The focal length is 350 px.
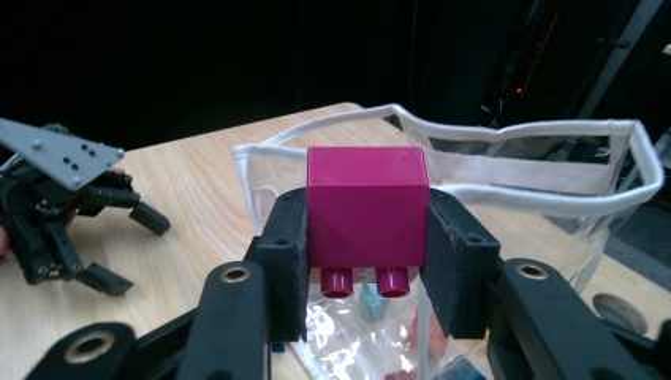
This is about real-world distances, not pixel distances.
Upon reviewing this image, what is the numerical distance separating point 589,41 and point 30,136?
1886mm

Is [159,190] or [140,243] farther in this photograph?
[159,190]

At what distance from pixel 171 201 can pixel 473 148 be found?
0.35 m

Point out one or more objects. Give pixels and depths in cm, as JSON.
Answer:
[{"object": "magenta block", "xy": [367, 208], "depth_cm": 8.3}]

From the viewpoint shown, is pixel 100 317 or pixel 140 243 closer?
pixel 100 317

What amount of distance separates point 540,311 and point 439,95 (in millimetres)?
1750

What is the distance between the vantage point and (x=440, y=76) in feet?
5.33

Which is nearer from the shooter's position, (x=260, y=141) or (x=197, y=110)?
(x=260, y=141)

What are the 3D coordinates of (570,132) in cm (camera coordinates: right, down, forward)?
(18.2, -4.5, 26.3)

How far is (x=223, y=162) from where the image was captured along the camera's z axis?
0.51 meters

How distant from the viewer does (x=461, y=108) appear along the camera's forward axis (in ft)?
5.29

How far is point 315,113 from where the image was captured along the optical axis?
0.67m

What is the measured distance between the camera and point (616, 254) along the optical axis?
1.42 m

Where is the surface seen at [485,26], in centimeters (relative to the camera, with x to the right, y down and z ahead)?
(61.7, -67.4, 140.6)

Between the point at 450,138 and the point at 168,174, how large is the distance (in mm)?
375

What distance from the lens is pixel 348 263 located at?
0.279 feet

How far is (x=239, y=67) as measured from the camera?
4.499 feet

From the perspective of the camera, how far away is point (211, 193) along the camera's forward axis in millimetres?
446
